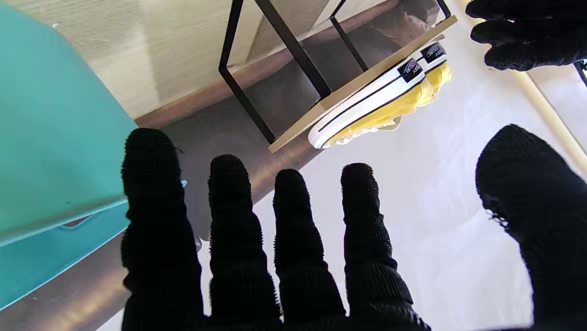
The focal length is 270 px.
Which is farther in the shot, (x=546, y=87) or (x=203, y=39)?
(x=546, y=87)

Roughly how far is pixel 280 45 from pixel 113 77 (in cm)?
30.8

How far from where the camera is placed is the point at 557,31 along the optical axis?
0.717 ft

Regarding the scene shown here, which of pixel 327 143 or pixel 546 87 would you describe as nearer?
pixel 327 143

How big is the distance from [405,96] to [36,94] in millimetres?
329

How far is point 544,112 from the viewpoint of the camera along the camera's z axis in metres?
0.843

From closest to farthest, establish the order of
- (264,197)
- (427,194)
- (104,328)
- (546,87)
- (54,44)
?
(54,44) < (104,328) < (264,197) < (427,194) < (546,87)

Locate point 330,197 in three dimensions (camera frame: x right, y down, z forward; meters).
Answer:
(0.069, 0.059, 0.515)

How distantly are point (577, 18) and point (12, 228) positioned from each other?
0.367m

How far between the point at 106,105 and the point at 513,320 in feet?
2.611

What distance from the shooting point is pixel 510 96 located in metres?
0.802

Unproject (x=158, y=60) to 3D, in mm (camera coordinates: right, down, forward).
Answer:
(-159, -124, 320)

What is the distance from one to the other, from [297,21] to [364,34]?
24.1cm

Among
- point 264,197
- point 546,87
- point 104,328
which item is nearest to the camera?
point 104,328

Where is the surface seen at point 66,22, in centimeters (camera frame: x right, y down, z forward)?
(-17.1, -10.8, 20.2)

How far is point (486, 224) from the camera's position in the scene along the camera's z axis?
24.23 inches

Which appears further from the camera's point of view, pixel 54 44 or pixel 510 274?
pixel 510 274

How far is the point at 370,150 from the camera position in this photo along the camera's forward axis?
0.566m

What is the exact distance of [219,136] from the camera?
47.7cm

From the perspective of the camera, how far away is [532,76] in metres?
0.875

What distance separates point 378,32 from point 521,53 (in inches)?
19.51

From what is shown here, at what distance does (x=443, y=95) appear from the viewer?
27.16 inches

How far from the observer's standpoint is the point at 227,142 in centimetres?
48.0
